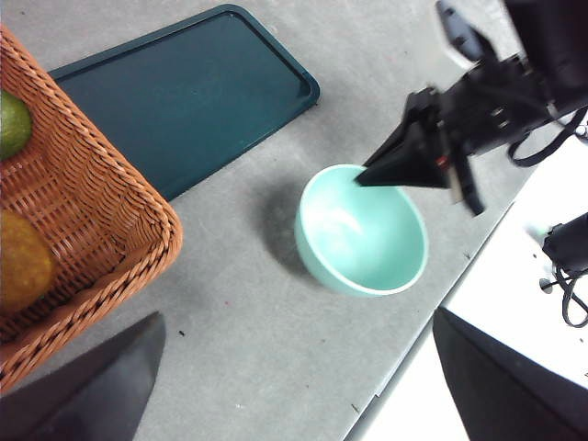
[request] How far left or right of the fingertips is the tray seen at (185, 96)? (in cm)
[reply] Left by 12.0cm.
[request] in gripper frame, up/down to the tray? (in cm)
[reply] Up by 4.1cm.
[request] Estimate the camera's range to the tray. (in cm)
[reply] 43.0cm.
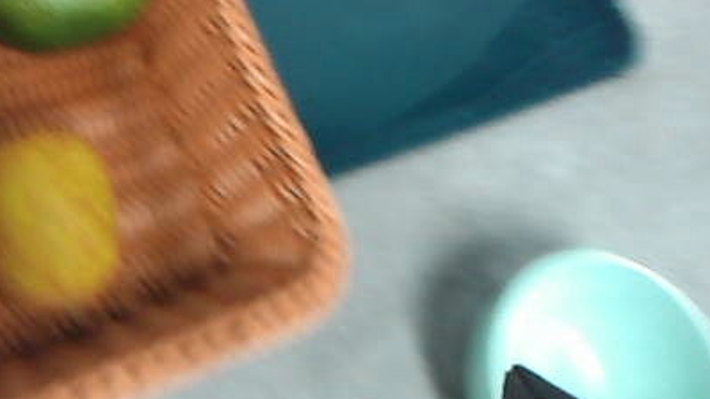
[request] Estimate the camera's range to the basket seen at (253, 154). (in cm)
[reply] 33.9cm.
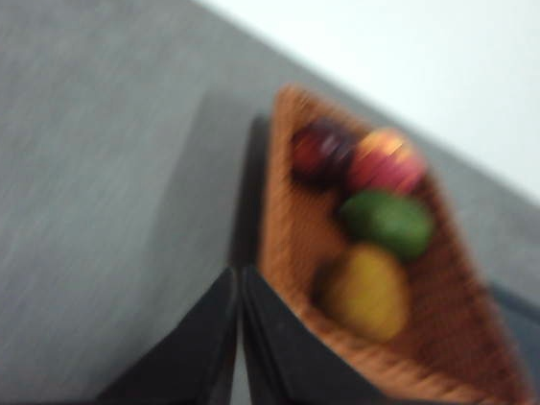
[request] Estimate the camera's range to the wicker basket seen at (424, 328). (in cm)
[reply] 34.2cm.
